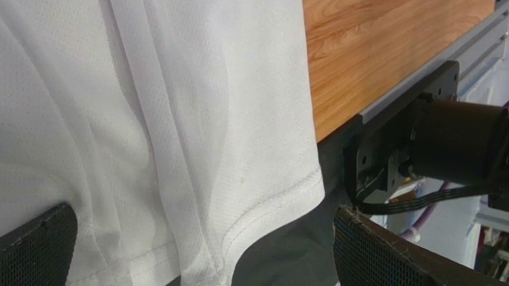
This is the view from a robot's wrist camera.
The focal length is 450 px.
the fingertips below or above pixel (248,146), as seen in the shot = below
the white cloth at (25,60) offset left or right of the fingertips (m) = left: 0.053
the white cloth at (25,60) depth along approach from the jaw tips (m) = 0.027
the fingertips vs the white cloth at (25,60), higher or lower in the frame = lower
